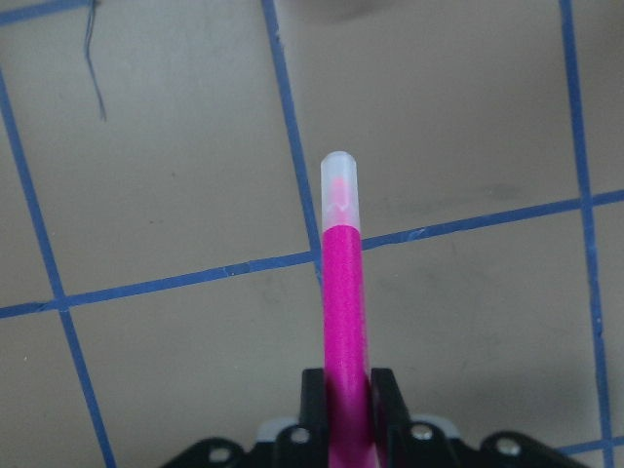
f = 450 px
When the point at (23, 42) and the point at (75, 453) are compared by distance to the camera, the closer is the point at (23, 42).
The point at (474, 290) is at a depth of 0.409 m.
Taking depth into account, the point at (75, 453) and the point at (425, 17) are 0.515 m apart.
The range from the camera to the point at (558, 396) is 0.425 m.
From where the picture was taken, the point at (596, 171) is about 0.390 m away.
